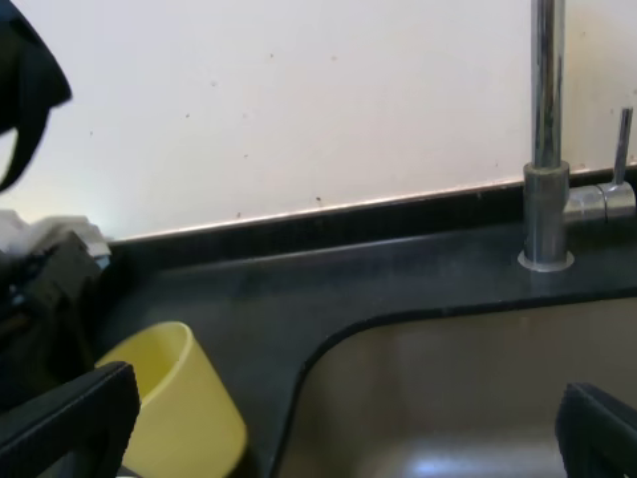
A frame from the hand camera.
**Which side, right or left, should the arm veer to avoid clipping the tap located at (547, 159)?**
left

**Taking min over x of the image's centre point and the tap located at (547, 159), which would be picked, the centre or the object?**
the centre

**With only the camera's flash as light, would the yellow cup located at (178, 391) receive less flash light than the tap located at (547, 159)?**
no

